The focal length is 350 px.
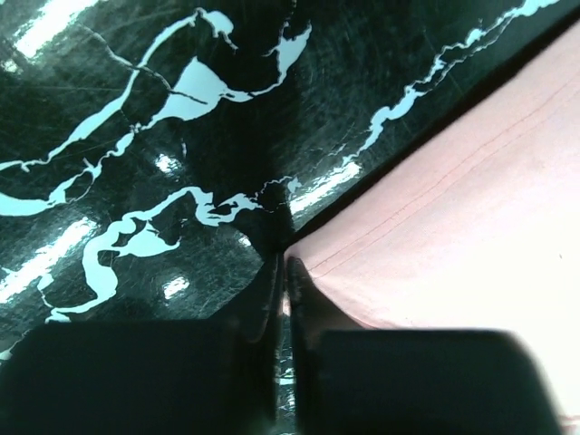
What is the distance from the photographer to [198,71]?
98 mm

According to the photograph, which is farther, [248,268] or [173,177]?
[248,268]

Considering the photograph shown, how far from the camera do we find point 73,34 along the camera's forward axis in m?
0.088

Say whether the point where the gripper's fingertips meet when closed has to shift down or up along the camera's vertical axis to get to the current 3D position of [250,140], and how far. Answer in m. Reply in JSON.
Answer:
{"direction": "up", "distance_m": 0.045}

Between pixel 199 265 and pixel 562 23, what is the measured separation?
0.148 metres

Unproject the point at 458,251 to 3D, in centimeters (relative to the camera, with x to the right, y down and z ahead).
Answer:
(7.7, 1.4, 16.3)

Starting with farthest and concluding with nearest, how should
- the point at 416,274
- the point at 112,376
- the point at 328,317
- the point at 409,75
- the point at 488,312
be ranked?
the point at 488,312 → the point at 416,274 → the point at 409,75 → the point at 328,317 → the point at 112,376

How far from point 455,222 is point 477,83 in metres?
0.059

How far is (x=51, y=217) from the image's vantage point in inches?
4.73

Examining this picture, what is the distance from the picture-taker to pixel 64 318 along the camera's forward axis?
15.2cm

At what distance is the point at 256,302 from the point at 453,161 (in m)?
0.089

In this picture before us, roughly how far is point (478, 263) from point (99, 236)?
16.8cm

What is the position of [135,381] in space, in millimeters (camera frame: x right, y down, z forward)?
(-14, 15, 33)

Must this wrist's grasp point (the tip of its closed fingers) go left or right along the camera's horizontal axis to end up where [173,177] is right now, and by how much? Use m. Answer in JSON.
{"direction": "left", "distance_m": 0.037}

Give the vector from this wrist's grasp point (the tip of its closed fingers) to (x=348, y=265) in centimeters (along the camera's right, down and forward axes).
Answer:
(2.7, 0.0, 0.9)

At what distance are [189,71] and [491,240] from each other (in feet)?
0.477

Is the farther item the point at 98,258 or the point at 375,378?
the point at 98,258

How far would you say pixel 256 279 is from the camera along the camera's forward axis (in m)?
0.118

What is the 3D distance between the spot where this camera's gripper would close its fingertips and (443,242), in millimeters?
71

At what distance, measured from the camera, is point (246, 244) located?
0.142 meters

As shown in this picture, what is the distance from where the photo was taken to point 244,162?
0.119m

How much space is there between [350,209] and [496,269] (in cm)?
9.3

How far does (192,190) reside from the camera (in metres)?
0.122

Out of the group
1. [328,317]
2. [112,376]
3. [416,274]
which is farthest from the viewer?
[416,274]

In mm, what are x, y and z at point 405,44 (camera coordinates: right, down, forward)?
(33, -51, 102)

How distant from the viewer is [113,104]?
0.100m

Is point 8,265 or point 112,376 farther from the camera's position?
point 8,265
